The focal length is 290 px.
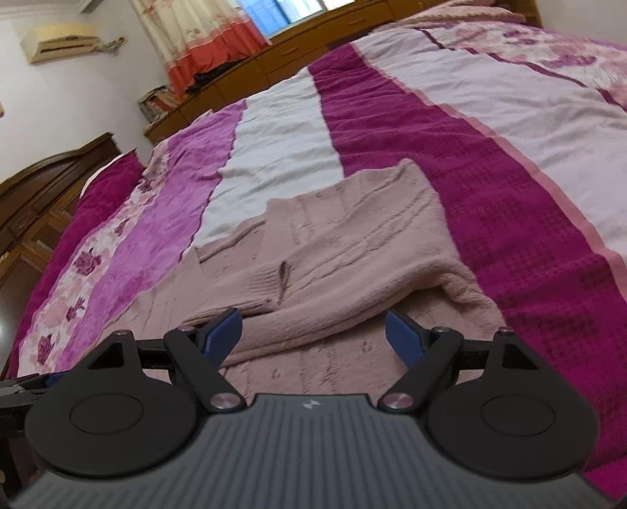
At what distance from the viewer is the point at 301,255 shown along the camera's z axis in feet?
0.901

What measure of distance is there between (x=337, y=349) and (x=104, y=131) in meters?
2.449

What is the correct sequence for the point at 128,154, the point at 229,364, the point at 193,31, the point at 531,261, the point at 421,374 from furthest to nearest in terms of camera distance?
the point at 193,31 > the point at 128,154 > the point at 229,364 > the point at 531,261 > the point at 421,374

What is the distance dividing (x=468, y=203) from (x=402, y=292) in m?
0.111

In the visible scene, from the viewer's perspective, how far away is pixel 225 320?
11.3 cm

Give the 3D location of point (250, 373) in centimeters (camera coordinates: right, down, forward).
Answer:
(-4.7, 9.9, 20.3)

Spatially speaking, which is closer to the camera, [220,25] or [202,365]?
[202,365]

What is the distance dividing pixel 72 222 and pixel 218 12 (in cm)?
211.8

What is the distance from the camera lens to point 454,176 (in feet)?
0.844

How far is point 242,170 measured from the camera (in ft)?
1.928

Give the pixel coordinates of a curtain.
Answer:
(203, 35)

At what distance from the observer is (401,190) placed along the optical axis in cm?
27.1

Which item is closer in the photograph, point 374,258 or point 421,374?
point 421,374

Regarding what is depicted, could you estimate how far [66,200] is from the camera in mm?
1156

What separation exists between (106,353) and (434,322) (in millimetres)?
171

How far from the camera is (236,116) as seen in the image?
0.983m

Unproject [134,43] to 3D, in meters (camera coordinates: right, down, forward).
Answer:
(-1.759, -1.954, 1.960)

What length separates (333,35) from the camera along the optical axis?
73.43 inches
